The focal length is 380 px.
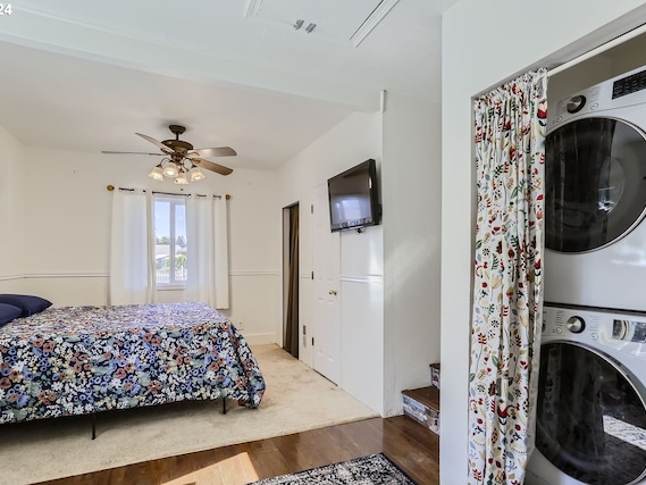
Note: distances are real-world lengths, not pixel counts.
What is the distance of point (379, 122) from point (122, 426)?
2961 millimetres

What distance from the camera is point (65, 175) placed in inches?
176

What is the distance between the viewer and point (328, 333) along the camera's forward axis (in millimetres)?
3844

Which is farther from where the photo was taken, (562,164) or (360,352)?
(360,352)

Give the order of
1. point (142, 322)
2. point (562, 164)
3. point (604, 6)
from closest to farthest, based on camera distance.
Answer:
point (604, 6) → point (562, 164) → point (142, 322)

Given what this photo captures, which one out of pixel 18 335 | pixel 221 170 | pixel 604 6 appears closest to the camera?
pixel 604 6

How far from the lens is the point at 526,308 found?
156 centimetres

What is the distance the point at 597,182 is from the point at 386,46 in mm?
1476

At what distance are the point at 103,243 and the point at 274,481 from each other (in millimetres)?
3698

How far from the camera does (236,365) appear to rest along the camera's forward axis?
2958 millimetres

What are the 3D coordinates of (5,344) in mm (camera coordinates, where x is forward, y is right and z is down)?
(2382, -1975, 635)

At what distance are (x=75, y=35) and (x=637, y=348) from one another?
2.93 m

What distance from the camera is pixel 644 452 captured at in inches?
48.4

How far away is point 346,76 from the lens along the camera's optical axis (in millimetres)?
2726

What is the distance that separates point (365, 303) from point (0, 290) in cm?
353

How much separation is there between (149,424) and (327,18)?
294 cm

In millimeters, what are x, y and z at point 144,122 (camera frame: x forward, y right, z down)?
(3505, -1630, -1100)

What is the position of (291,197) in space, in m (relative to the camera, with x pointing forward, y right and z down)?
(4.91, -0.41, -0.58)

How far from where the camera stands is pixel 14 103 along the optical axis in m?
3.13

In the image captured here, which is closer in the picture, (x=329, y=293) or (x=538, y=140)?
(x=538, y=140)

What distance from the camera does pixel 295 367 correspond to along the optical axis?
4.23 meters

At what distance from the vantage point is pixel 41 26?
203 cm

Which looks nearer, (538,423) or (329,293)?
(538,423)
